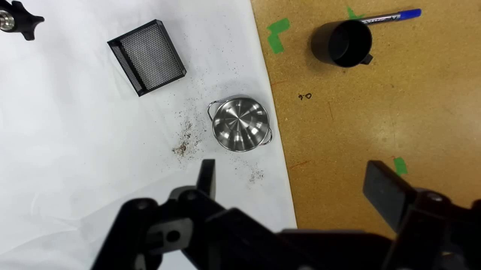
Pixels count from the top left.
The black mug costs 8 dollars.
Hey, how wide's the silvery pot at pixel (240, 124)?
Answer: 13 centimeters
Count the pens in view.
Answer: One pen
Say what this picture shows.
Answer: A wooden surface partly covered by a white sheet holds a small metal pot, a black mesh container, a black cup and a pen, with dark gripper parts at the bottom edge.
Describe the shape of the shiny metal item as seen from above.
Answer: It is round, with a small looped handle on each side.
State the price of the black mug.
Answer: 8 dollars
